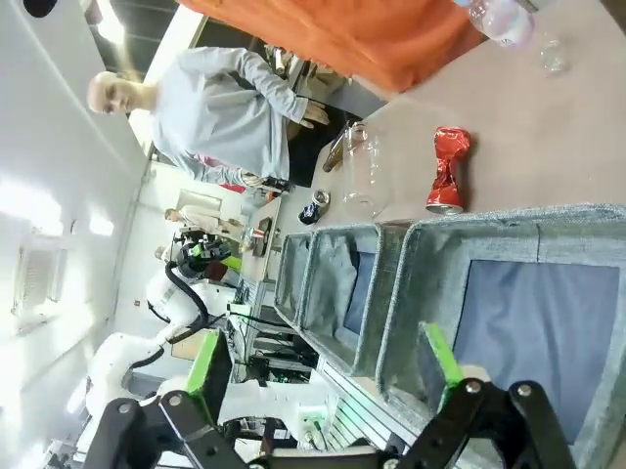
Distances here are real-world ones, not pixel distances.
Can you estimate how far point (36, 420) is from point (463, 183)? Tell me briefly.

Close to 373.4 centimetres.

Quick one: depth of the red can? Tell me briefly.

The depth is 44.7 centimetres.

